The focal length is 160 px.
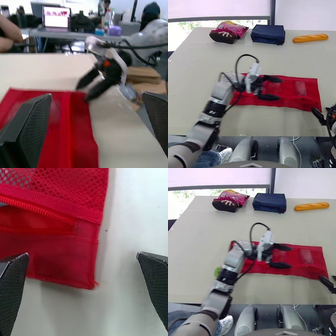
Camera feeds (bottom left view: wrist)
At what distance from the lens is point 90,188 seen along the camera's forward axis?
11.2cm

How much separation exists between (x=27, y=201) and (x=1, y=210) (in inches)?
1.00

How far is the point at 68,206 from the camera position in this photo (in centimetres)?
10.4

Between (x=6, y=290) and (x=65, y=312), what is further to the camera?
(x=65, y=312)

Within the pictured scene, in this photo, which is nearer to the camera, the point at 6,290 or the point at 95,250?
the point at 6,290

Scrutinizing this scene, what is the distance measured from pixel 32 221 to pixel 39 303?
5.6 centimetres

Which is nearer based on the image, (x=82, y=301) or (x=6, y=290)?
(x=6, y=290)

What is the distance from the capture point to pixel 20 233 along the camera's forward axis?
0.103 meters

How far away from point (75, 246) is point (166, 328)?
64 mm

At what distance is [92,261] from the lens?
106 mm

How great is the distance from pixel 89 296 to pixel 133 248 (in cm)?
4.4

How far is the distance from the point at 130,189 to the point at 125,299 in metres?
0.077

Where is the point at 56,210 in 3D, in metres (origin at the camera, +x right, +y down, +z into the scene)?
(-0.018, -0.026, 0.101)

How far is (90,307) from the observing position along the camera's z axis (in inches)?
4.16

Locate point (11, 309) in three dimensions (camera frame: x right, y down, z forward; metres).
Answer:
(-0.033, 0.026, 0.069)

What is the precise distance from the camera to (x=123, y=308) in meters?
0.105

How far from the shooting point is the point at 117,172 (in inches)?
4.72

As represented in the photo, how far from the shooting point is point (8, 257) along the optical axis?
0.081 metres

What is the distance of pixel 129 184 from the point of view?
0.390ft

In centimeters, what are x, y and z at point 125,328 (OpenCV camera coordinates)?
(2.6, 4.8, 10.3)

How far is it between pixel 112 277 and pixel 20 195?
82 millimetres
